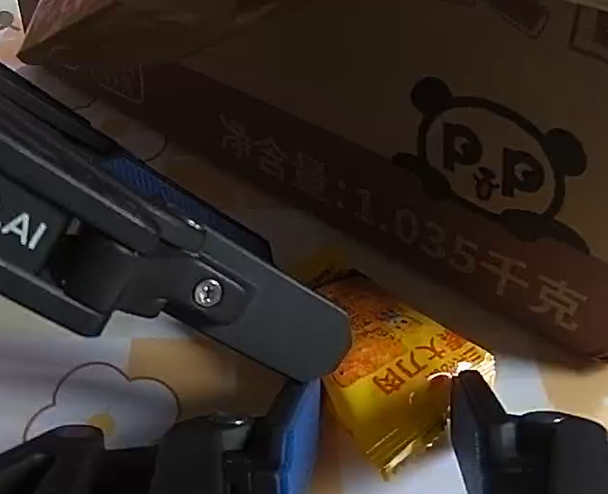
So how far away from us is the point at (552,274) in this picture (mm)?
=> ~170 mm
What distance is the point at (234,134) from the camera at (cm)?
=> ~22.9 cm
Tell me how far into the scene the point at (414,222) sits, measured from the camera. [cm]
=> ~19.4 cm
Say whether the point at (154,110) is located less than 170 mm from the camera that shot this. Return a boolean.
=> False
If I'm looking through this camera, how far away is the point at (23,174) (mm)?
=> ~102 mm
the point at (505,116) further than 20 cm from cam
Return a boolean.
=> False
